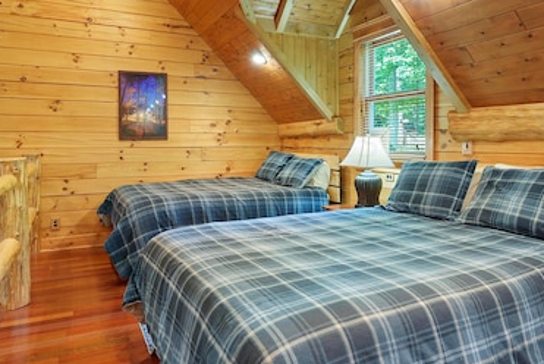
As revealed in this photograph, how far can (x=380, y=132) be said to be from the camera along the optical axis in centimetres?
342

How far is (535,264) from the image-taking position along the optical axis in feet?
5.50

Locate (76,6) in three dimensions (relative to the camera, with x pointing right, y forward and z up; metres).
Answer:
(-2.04, 4.29, 1.85)

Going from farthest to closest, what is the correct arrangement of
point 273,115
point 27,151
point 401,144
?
point 273,115 > point 27,151 > point 401,144

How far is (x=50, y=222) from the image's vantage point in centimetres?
441

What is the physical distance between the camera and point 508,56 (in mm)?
2263

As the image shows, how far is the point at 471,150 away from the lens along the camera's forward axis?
2.87m

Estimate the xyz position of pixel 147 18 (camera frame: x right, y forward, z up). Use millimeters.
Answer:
(-1395, 4593, 1848)

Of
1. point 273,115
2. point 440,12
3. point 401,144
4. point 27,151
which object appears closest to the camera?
point 440,12

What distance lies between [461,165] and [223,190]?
2.10 m

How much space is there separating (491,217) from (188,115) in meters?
3.60

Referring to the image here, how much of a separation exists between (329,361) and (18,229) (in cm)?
247

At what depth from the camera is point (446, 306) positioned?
4.50 feet

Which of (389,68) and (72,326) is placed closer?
(72,326)

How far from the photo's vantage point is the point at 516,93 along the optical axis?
245 centimetres

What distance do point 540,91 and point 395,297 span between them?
175 centimetres

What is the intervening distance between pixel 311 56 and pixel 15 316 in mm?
3195

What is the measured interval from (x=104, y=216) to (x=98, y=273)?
88 centimetres

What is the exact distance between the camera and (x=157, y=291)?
186 centimetres

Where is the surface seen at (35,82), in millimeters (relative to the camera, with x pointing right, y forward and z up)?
(-2384, 4237, 1016)

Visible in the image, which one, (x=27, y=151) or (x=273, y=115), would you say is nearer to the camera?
(x=27, y=151)

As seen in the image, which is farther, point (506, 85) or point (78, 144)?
point (78, 144)

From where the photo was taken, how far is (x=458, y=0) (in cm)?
217
